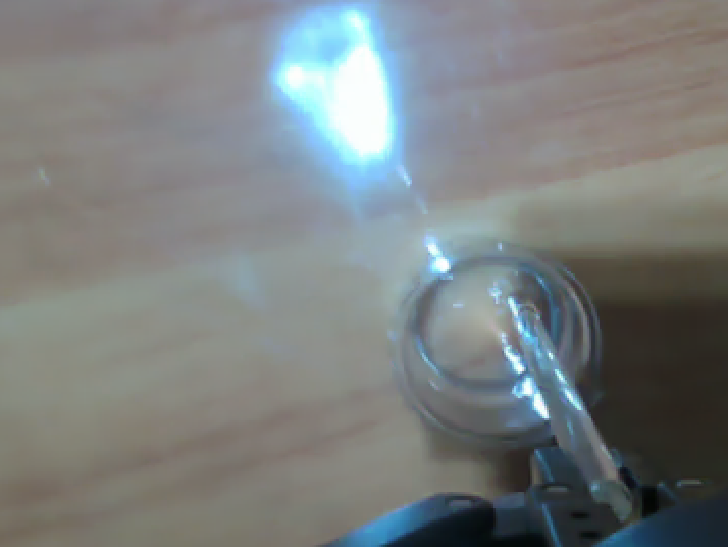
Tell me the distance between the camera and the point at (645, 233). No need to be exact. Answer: Approx. 0.39 metres.
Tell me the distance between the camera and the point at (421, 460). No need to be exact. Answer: Approx. 0.41 metres.
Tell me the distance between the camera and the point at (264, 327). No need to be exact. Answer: Approx. 0.41 metres.
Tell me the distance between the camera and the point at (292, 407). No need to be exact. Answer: Approx. 0.41 metres.
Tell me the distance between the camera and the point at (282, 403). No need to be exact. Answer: Approx. 0.41 metres.
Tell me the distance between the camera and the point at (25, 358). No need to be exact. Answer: Approx. 0.42 metres.
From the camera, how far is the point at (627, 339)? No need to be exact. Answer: Approx. 0.40 metres.
